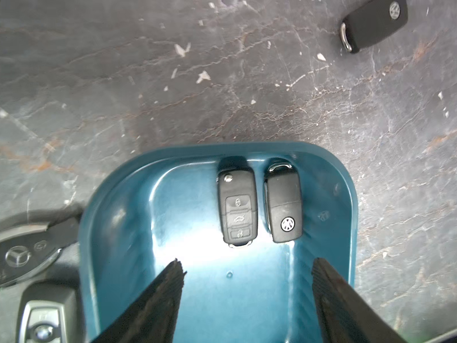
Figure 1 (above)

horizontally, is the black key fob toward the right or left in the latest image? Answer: right
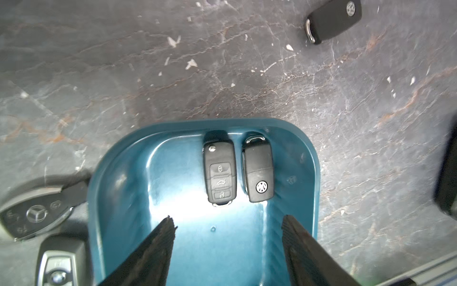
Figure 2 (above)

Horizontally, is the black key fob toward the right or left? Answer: right
